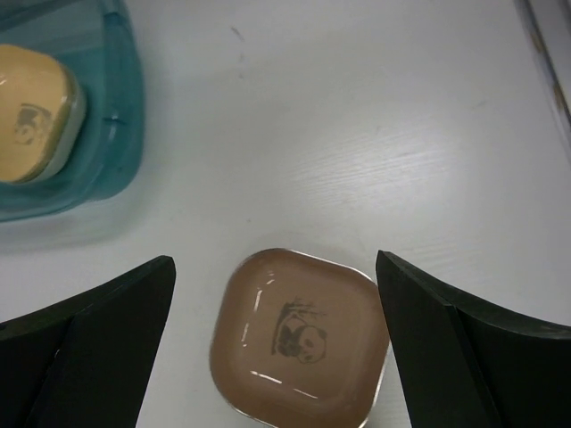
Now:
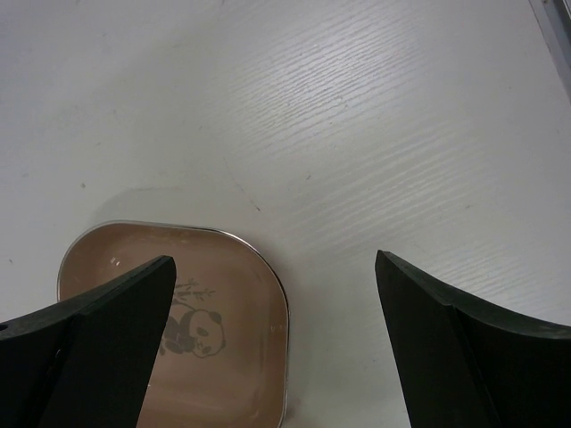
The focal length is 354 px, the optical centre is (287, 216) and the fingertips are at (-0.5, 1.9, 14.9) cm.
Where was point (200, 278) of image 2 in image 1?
[319, 302]
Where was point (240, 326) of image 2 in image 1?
[340, 344]
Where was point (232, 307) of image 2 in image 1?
[338, 328]
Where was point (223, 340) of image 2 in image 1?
[324, 352]
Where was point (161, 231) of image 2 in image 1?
[299, 262]
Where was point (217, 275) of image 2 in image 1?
[333, 302]
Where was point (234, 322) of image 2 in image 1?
[336, 340]
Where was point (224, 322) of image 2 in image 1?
[328, 338]
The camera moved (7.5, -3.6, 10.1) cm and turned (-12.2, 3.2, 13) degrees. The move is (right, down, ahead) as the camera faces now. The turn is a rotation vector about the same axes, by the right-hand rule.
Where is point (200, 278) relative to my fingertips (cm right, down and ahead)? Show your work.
Same point in image 1: (319, 302)
Lens distortion: small
With the camera's turn undone = (319, 302) rotated by (12.2, -3.2, -13) degrees = (308, 219)
Disparity in x = 308 - 200 = 108 px
Pixels from centre = 308 - 287 = 21 px
Depth = (focal length * move right - pixels from centre * move ahead) / disparity = (354 * 7.5 - 21 * 10.1) / 108 = (2655 - 212.1) / 108 = 2442.9 / 108 = 22.6 cm
Right of the camera = (x - centre x) * depth / focal length = (200 - 287) * 22.6 / 354 = -5.6 cm
Down from the camera = (y - centre y) * depth / focal length = (278 - 216) * 22.6 / 354 = 4.0 cm
Offset = (right, down, depth) - fingertips = (-5.6, 4.0, 22.6) - (-0.5, 1.9, 14.9) = (-5.1, 2.1, 7.7) cm
Would the fingertips close on that exact spot? no
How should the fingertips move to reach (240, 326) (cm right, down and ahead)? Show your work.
Same point in image 1: (340, 344)
Lens distortion: small
With the camera's turn undone = (340, 344) rotated by (12.2, -3.2, -13) degrees = (336, 252)
Disparity in x = 336 - 240 = 96 px
Pixels from centre = 336 - 287 = 49 px
Depth = (focal length * move right - pixels from centre * move ahead) / disparity = (354 * 7.5 - 49 * 10.1) / 96 = (2655 - 494.9) / 96 = 2160.1 / 96 = 22.5 cm
Right of the camera = (x - centre x) * depth / focal length = (240 - 287) * 22.5 / 354 = -3.0 cm
Down from the camera = (y - centre y) * depth / focal length = (326 - 216) * 22.5 / 354 = 7.0 cm
Offset = (right, down, depth) - fingertips = (-3.0, 7.0, 22.5) - (-0.5, 1.9, 14.9) = (-2.5, 5.1, 7.6) cm
Would the fingertips close on that exact spot? no
